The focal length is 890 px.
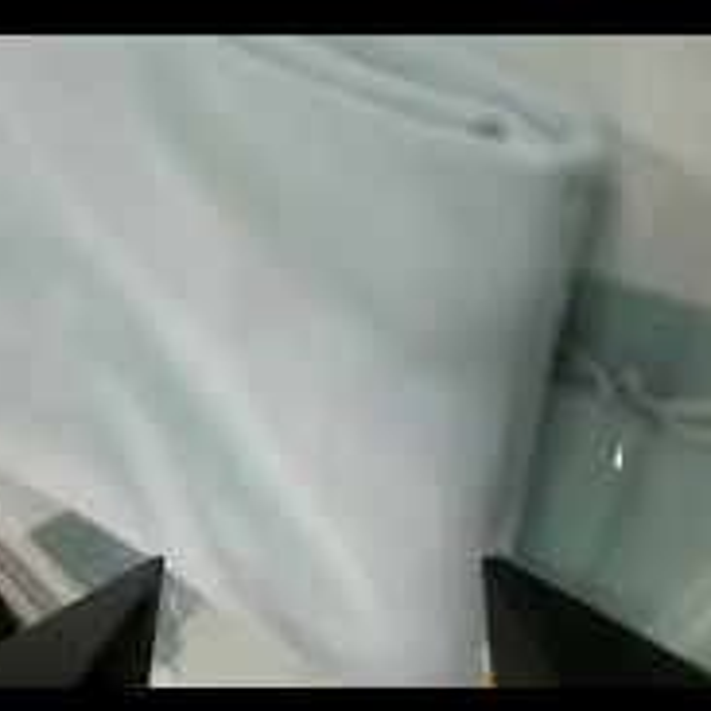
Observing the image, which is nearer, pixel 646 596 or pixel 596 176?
pixel 596 176

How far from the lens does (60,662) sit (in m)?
0.13

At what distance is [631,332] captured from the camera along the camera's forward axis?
162mm

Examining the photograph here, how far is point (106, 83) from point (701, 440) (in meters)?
0.18

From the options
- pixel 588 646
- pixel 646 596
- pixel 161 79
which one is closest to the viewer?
pixel 588 646

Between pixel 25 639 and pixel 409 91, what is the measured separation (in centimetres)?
12.1

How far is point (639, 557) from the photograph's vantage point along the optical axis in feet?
0.60

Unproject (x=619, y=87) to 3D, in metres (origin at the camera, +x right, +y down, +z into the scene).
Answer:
(0.040, -0.041, 0.141)

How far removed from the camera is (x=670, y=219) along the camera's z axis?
144mm

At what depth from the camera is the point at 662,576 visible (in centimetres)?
18.1

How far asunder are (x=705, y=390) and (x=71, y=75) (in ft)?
0.62

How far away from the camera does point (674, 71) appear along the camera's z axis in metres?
0.13

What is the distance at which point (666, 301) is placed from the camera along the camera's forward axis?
6.04 inches

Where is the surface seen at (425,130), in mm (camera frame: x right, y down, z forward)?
(13, -43, 176)

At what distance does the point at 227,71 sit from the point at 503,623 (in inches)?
5.40

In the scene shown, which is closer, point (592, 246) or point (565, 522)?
point (592, 246)

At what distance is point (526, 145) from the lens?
16.1 cm

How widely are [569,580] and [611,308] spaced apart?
7.1 centimetres

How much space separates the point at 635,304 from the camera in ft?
0.52

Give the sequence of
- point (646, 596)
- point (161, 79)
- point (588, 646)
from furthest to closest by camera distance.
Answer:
point (161, 79)
point (646, 596)
point (588, 646)

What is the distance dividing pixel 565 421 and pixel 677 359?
0.03 m

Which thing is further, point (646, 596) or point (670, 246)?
point (646, 596)

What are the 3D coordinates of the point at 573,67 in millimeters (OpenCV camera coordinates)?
(34, -45, 146)
